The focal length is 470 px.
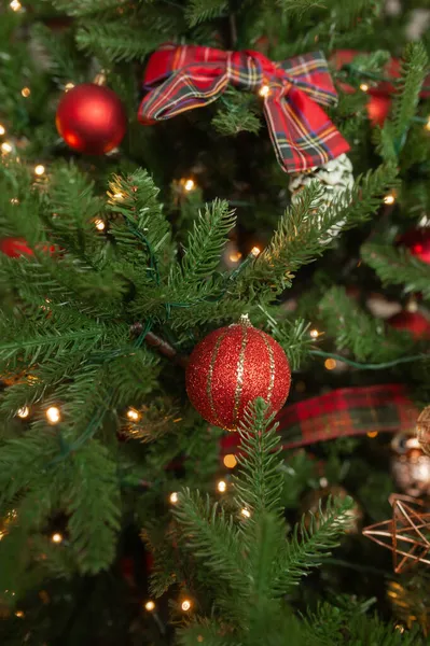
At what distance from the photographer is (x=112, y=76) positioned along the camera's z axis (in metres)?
0.70

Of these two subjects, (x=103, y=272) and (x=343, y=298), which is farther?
(x=343, y=298)

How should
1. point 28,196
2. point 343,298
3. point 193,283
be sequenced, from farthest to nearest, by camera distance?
1. point 343,298
2. point 193,283
3. point 28,196

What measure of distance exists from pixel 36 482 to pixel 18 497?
13cm

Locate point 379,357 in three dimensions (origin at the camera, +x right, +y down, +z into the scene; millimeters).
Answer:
(240, 51, 686)

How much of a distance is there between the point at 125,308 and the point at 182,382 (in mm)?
187

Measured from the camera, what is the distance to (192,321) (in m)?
0.45

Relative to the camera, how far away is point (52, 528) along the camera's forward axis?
75 cm

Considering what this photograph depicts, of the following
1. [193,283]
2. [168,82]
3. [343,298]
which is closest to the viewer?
[193,283]

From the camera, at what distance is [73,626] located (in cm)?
68

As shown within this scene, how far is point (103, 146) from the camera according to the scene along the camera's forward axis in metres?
0.66

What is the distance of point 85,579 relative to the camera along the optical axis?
746 millimetres

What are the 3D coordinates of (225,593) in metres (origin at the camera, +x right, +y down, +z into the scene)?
(0.01, 0.25, 0.44)

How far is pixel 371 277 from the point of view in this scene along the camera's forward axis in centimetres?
86

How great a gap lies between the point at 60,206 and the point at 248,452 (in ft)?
0.83

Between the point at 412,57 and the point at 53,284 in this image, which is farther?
the point at 412,57

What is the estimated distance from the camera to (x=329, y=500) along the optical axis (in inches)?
16.4

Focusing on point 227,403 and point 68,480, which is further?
point 227,403

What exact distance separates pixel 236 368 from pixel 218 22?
568 mm

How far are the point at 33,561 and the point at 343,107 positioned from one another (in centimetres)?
76

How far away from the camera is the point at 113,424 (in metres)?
0.55

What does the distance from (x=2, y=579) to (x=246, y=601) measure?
0.20 metres

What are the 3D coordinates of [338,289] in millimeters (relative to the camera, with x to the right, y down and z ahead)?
(189, -52, 718)
